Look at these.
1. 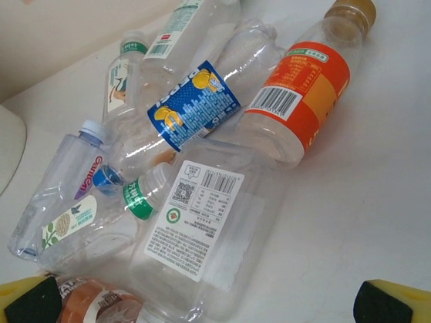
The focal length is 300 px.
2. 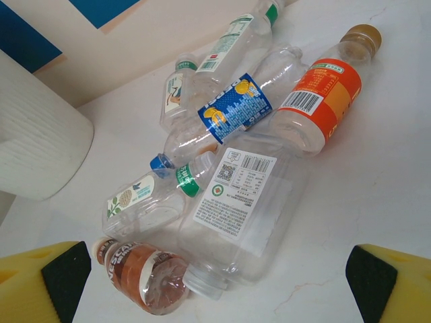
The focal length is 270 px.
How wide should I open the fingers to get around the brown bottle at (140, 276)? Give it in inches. about 2.1 in
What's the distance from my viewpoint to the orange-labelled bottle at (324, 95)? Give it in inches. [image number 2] about 9.6 in
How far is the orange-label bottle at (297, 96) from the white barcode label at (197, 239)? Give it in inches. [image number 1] about 5.0 in
